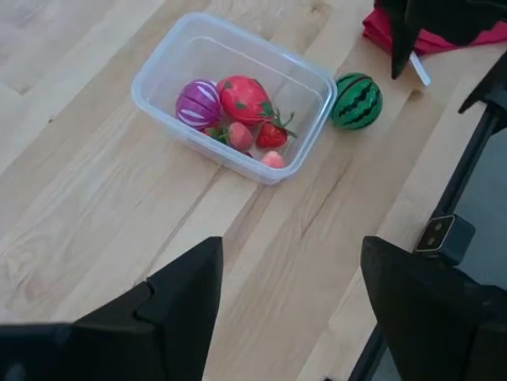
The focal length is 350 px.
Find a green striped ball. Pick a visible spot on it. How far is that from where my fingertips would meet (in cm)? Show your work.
Where the fingertips would meet: at (296, 255), depth ≈ 11.0 cm
Green striped ball: at (357, 101), depth ≈ 36.0 cm
Forward = object depth - fingertip depth = 36.0 - 11.0 = 25.0 cm
Right of the fingertips ≈ 8.8 cm
Down from the fingertips ≈ -11.7 cm
Straight-line distance = √(forward² + right² + down²) = √(25.0² + 8.8² + (-11.7)²) = 29.0 cm
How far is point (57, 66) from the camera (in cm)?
40.2
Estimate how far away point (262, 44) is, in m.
0.335
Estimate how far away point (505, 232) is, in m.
1.203
